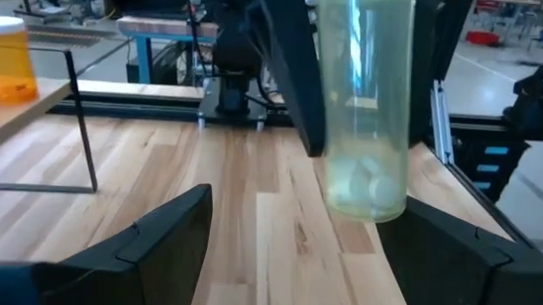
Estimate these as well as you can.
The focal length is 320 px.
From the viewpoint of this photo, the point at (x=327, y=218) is 40.1 cm away.
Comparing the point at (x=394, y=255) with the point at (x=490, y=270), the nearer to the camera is the point at (x=490, y=270).
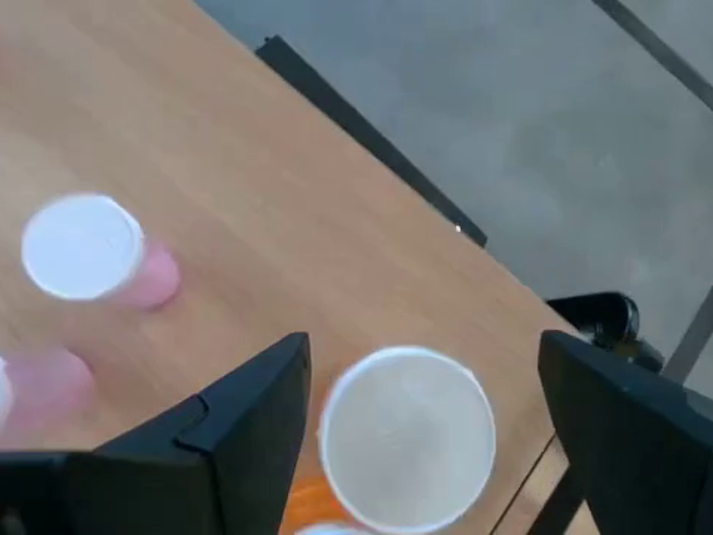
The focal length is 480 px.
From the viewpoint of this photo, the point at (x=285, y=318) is 18.6 cm away.
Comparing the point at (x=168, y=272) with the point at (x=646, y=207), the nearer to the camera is the point at (x=168, y=272).
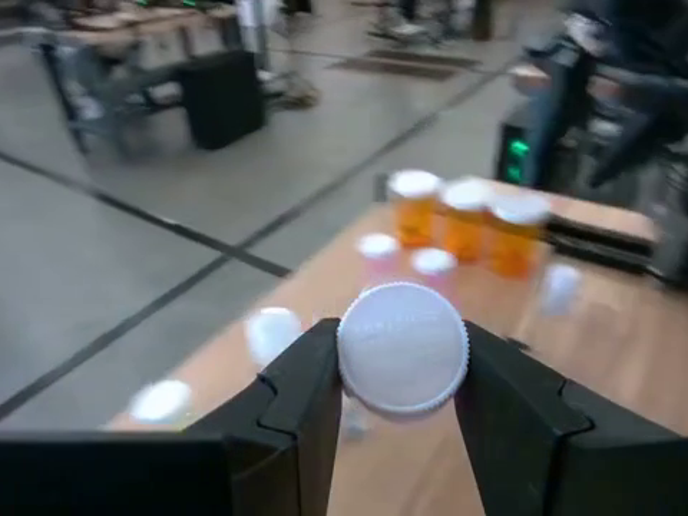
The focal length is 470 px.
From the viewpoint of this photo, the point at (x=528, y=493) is 6.8 cm away.
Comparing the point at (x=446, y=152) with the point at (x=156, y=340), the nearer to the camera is the point at (x=156, y=340).
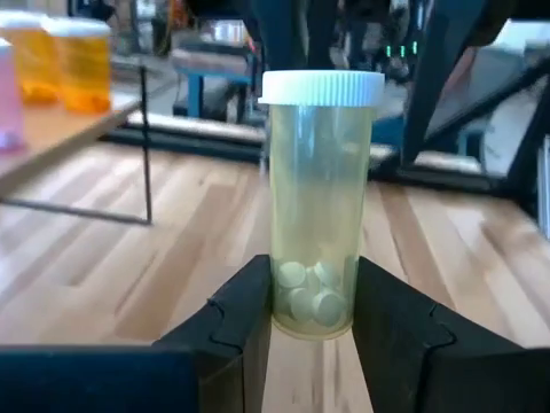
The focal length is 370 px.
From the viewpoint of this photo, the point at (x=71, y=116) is 29.9 cm away.
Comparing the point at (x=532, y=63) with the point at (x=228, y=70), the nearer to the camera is the point at (x=532, y=63).
